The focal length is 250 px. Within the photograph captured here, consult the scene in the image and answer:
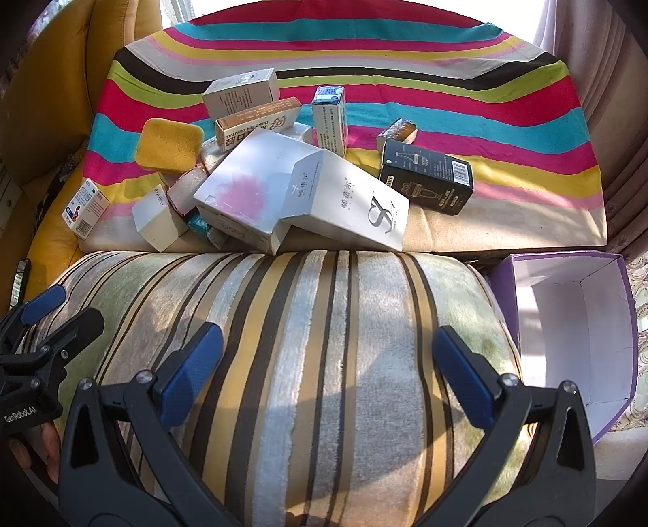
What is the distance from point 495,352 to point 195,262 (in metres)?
0.197

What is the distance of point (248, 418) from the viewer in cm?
7.3

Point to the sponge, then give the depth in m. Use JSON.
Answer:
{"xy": [168, 146], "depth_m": 0.184}

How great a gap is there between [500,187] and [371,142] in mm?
161

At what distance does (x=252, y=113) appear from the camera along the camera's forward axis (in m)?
0.181

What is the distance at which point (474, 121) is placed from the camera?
290 millimetres

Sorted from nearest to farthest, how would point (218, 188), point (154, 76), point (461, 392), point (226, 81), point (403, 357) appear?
point (461, 392) < point (403, 357) < point (218, 188) < point (226, 81) < point (154, 76)

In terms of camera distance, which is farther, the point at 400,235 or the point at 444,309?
the point at 400,235

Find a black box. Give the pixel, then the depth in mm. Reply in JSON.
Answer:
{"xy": [427, 178], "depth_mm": 185}

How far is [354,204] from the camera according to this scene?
147 mm

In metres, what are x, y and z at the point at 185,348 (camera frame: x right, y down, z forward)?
(-0.054, 0.037, 0.079)

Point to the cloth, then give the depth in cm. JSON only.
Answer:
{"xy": [506, 134], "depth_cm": 28.2}

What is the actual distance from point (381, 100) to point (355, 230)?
26.7 cm

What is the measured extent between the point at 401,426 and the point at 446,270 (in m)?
0.110

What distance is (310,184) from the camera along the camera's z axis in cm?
13.4

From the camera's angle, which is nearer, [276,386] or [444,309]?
[276,386]

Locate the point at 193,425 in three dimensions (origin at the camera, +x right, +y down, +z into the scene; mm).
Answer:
(-52, 66, 68)

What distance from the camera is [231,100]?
0.879 feet

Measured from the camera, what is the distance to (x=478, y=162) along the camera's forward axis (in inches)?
9.73

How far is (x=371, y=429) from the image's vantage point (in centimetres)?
7.0

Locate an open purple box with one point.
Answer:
(567,324)
